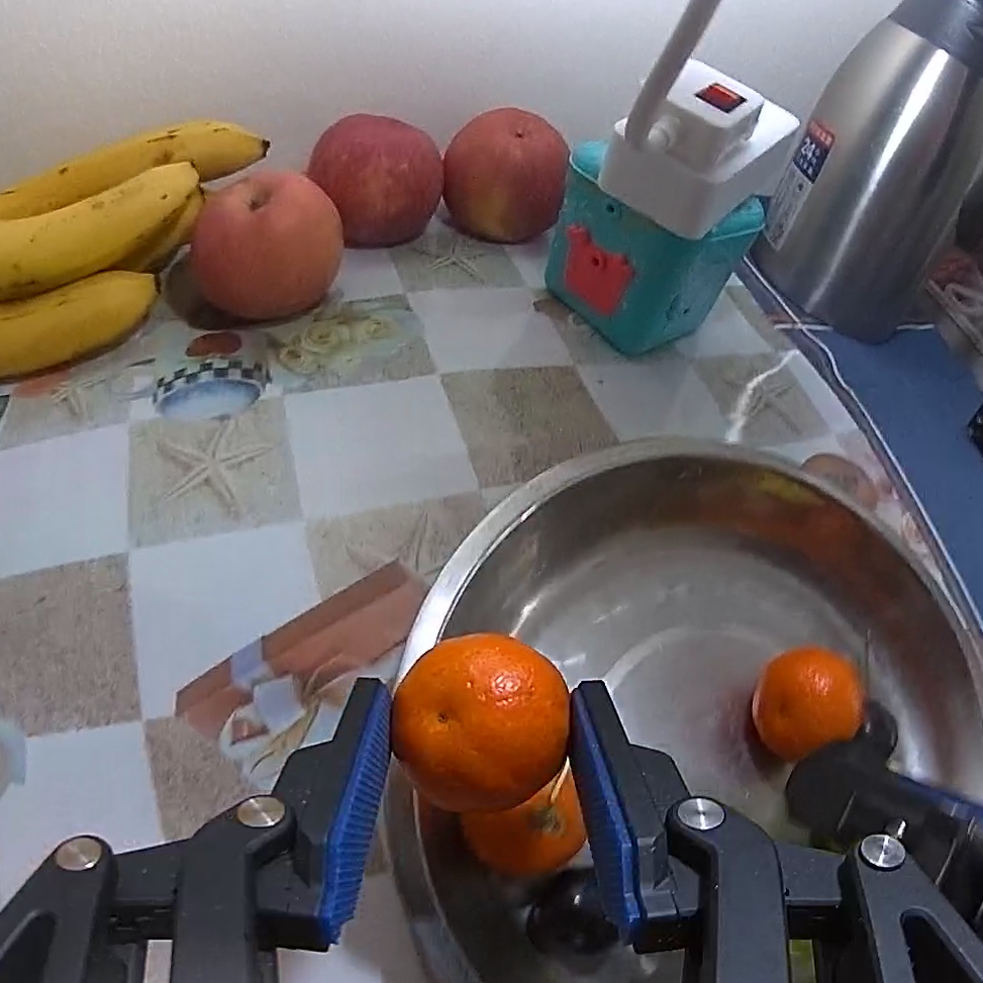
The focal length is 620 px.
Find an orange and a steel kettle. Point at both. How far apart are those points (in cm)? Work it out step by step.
Orange: at (481, 711), depth ≈ 10.8 cm
Steel kettle: at (924, 132), depth ≈ 23.4 cm
Offset across the image ≈ 37.6 cm
Depth offset = 23.4 - 10.8 = 12.6 cm
Distance = sqrt(offset across the image^2 + depth offset^2) = sqrt(37.6^2 + 12.6^2) = 39.7 cm
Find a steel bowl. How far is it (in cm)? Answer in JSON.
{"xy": [655, 570], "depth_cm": 22.4}
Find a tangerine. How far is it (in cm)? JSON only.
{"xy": [531, 839], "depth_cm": 14.6}
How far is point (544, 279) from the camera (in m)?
0.314
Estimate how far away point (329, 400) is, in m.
0.246
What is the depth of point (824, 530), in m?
0.225
